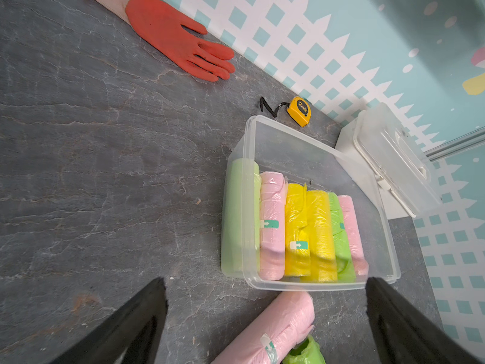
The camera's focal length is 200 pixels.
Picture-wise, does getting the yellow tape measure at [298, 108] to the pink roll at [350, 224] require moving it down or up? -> Down.
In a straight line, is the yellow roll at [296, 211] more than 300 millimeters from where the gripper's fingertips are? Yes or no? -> No.
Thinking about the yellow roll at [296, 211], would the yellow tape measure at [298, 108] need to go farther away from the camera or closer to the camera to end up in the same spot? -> Closer.
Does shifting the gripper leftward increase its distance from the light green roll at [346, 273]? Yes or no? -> Yes.
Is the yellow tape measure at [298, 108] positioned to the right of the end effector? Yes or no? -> Yes.
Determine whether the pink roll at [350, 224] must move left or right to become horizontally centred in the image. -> Left.
